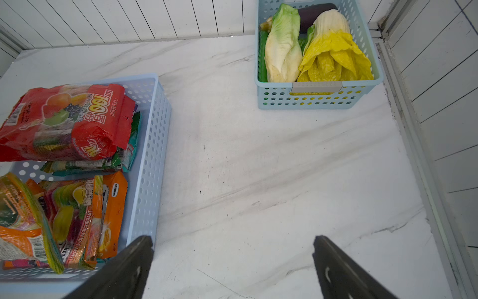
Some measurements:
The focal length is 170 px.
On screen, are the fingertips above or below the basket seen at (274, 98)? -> below
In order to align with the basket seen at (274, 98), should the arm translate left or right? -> right
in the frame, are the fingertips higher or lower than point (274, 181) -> lower
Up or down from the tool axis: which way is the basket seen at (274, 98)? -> up
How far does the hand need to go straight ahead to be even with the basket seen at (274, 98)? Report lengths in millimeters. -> 275
